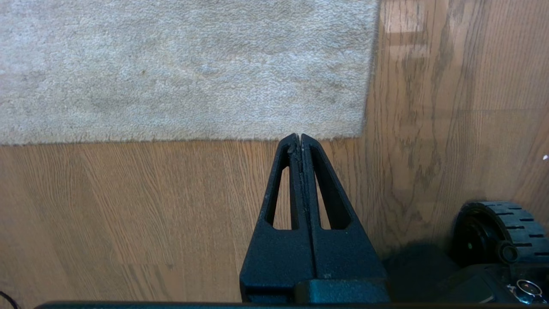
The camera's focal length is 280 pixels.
At what distance from the camera does the spot at pixel (168, 255) appear? Measure in m. Round it. Answer in a sentence.
The distance from the camera to the spot at pixel (168, 255) is 0.59 m.
Depth reading at the spot at pixel (391, 184)? Measure in m. Round it. Answer in a sentence.
Looking through the camera, the spot at pixel (391, 184) is about 0.50 m away.
How far is the spot at pixel (107, 165) from where the picture was taken? Measure in m. Round it. Answer in a sentence.
Looking through the camera, the spot at pixel (107, 165) is about 0.51 m away.
Which is closer: the spot at pixel (255, 94), the spot at pixel (449, 222)? Answer in a sentence.
Depth-wise, of the spot at pixel (255, 94) and the spot at pixel (449, 222), the nearer is the spot at pixel (255, 94).
From the camera, how far is the spot at pixel (120, 52)? Measure in m. Round it. Answer in a sentence.
The spot at pixel (120, 52) sits 0.41 m from the camera.
What distance separates the spot at pixel (69, 64) from the camera? Measure in m. Round it. Answer in a sentence.
From where the picture was taken, the spot at pixel (69, 64) is about 0.42 m away.
